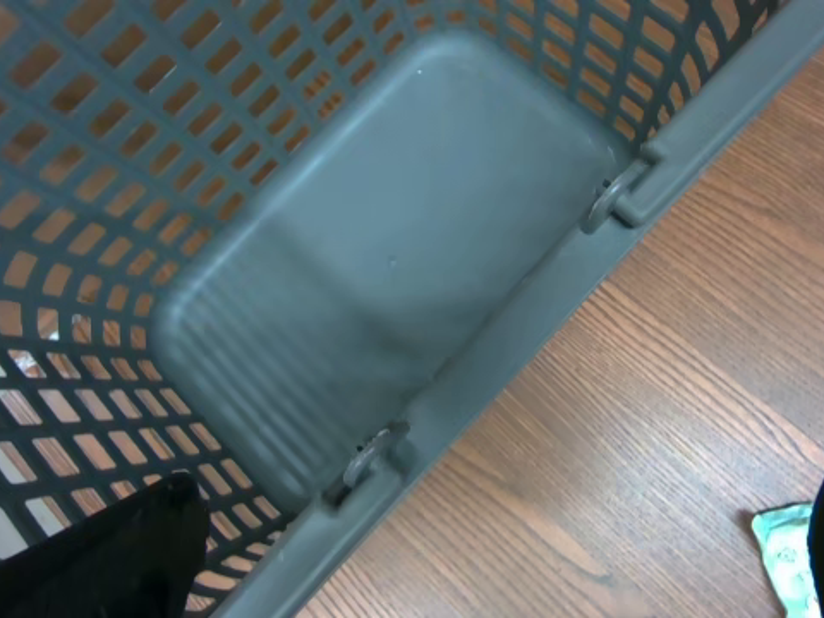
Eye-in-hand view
Along where the gripper points, the separation between its tips and the grey basket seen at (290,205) is 37.0 centimetres.
In the photo, the grey basket is found to the left of the gripper.
